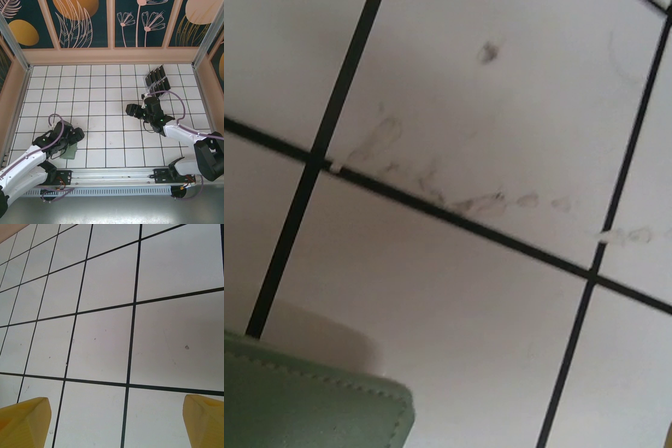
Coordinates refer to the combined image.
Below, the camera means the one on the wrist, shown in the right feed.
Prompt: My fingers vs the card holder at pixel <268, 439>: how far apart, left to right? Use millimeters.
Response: 36 millimeters left, approximately.

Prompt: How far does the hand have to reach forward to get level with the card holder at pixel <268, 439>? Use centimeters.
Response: 1.0 centimeters in the pointing direction.

